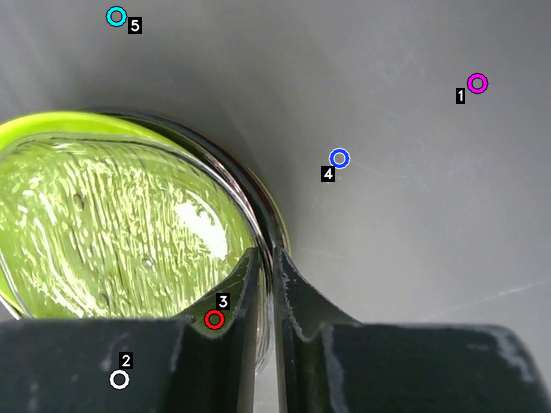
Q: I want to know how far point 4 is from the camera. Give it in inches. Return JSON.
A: {"result_in": 6.8}
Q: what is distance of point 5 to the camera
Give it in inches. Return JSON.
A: {"result_in": 6.4}
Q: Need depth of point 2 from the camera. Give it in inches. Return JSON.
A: {"result_in": 1.2}
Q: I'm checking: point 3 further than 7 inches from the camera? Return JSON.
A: {"result": false}
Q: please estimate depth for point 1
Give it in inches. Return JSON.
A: {"result_in": 5.8}
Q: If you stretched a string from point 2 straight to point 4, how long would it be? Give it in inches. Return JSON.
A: {"result_in": 6.2}
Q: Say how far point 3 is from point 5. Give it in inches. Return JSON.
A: {"result_in": 6.4}
